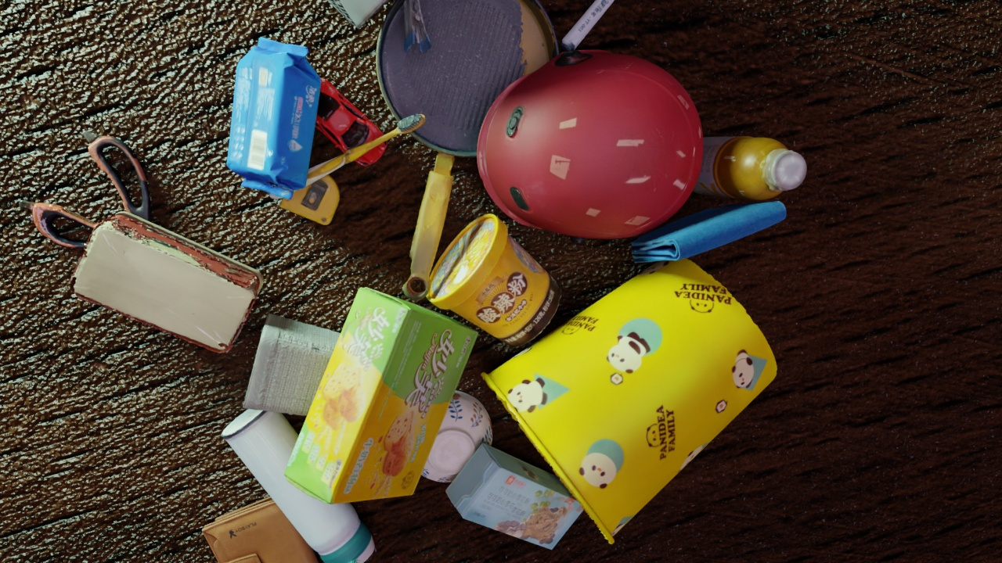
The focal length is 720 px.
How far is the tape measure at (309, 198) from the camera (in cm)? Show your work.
Edge pixels: (282, 208), (334, 180)
Actual span ~ 6.6 cm
Span in pixels = sqrt((334 - 282)**2 + (208 - 180)**2) = 59 px
Distance = focal length * actual span / span in pixels = 720 * 6.6 / 59 = 80.5 cm
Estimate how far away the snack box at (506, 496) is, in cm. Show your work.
Edge pixels: (458, 473), (570, 526)
Actual span ~ 14.9 cm
Span in pixels = sqrt((570 - 458)**2 + (526 - 473)**2) = 124 px
Distance = focal length * actual span / span in pixels = 720 * 14.9 / 124 = 86.5 cm
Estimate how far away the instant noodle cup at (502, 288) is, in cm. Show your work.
Edge pixels: (448, 245), (543, 330)
Actual span ~ 14.3 cm
Span in pixels = sqrt((543 - 448)**2 + (330 - 245)**2) = 127 px
Distance = focal length * actual span / span in pixels = 720 * 14.3 / 127 = 81.1 cm
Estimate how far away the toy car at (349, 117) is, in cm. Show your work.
Edge pixels: (319, 96), (382, 155)
Actual span ~ 9.3 cm
Span in pixels = sqrt((382 - 319)**2 + (155 - 96)**2) = 86 px
Distance = focal length * actual span / span in pixels = 720 * 9.3 / 86 = 77.9 cm
